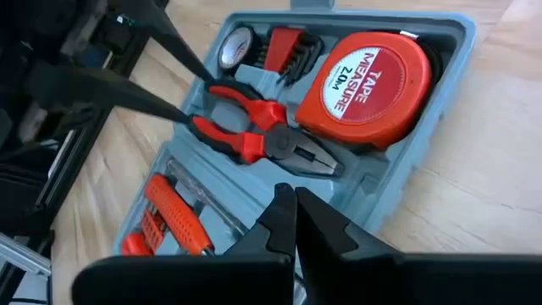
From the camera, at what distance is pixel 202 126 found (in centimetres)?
22.4

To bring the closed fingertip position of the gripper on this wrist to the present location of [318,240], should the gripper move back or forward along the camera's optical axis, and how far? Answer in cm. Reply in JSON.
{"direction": "back", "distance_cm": 3.8}

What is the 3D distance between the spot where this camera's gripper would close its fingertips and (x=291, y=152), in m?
0.055

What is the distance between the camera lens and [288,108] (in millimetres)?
181

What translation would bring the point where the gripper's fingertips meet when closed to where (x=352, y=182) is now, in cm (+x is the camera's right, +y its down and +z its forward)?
(3.0, -0.4, 3.0)

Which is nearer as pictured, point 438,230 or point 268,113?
point 438,230

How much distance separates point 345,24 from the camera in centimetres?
16.6

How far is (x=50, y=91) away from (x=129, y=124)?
0.836 feet

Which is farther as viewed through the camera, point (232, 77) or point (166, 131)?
point (166, 131)

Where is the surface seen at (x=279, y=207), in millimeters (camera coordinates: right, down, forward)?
(2, 16, 83)

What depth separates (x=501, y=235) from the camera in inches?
4.27

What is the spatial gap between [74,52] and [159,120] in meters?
0.169

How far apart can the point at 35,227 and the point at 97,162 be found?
0.181 m

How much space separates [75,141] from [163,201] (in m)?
0.358

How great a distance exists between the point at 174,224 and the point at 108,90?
105 millimetres

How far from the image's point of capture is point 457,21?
0.386 ft

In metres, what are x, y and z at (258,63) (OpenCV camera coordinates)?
(-0.011, -0.072, 0.221)

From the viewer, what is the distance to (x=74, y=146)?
461 mm

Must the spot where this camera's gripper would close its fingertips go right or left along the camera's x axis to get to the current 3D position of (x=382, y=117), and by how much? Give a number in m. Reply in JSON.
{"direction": "right", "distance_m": 0.040}

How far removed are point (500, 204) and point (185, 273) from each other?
13.0 cm

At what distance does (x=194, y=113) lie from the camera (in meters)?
0.243

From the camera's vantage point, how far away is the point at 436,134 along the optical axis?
0.135 m

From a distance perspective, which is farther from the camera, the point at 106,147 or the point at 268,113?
the point at 106,147

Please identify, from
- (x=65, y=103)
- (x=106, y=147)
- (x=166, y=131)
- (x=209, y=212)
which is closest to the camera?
(x=65, y=103)

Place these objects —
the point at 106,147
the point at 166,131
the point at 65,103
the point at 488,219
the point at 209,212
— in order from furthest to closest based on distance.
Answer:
the point at 106,147 → the point at 166,131 → the point at 209,212 → the point at 65,103 → the point at 488,219

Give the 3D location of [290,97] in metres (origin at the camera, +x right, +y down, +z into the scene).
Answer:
(0.012, -0.037, 0.178)

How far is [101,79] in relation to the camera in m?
0.162
